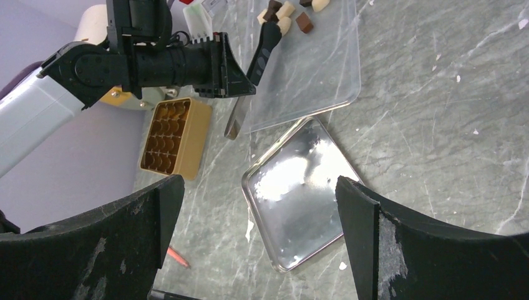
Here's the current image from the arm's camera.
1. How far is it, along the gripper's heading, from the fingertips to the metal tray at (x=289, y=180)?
159 mm
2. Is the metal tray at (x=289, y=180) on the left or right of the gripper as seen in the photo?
right
